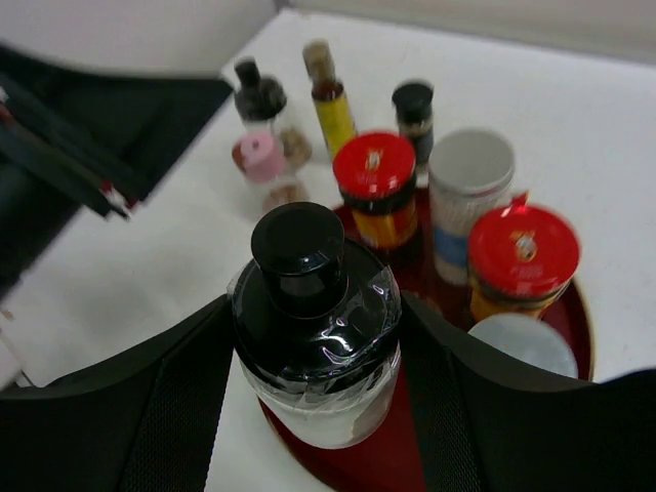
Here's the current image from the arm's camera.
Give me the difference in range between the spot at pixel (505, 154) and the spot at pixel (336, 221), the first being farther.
16.9 cm
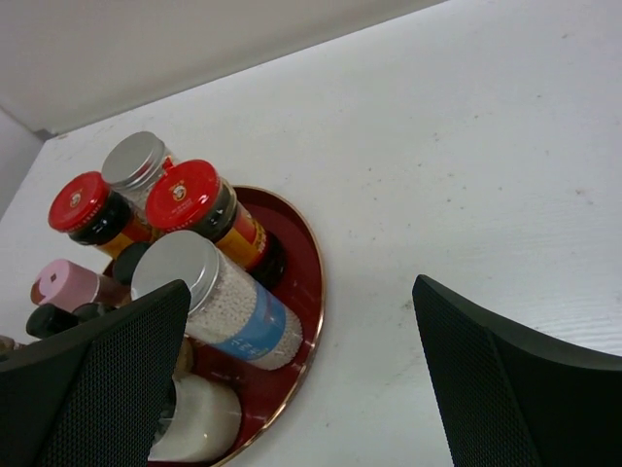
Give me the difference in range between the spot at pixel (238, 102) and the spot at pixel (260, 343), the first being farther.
29.3 cm
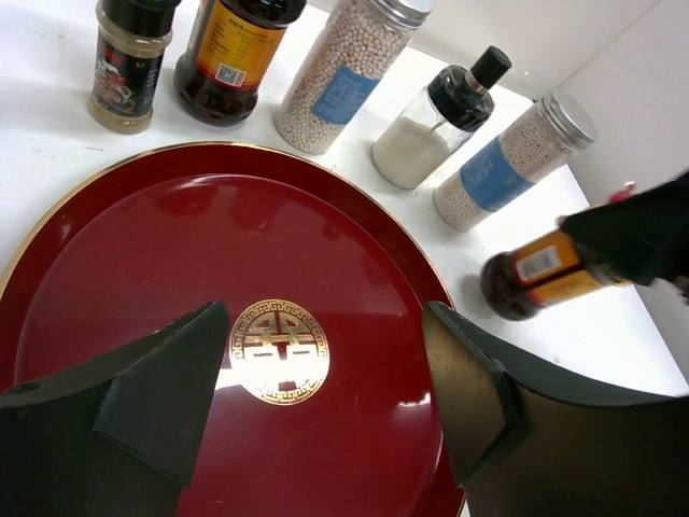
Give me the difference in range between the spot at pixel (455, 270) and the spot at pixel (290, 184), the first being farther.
7.1 cm
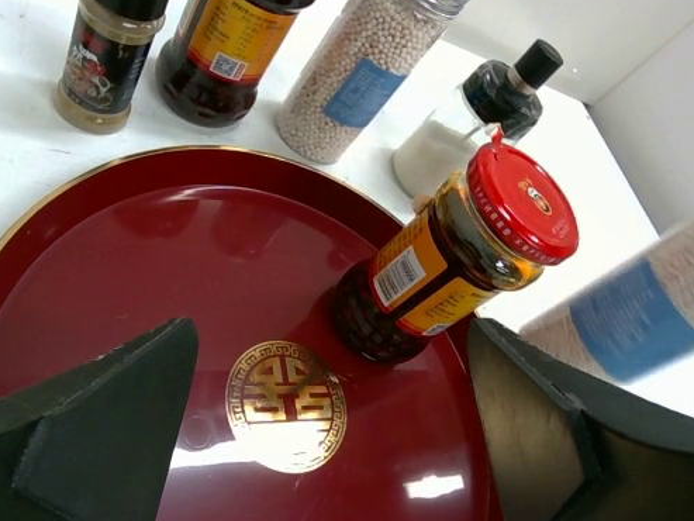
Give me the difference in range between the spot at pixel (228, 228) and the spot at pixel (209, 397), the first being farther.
6.0 cm
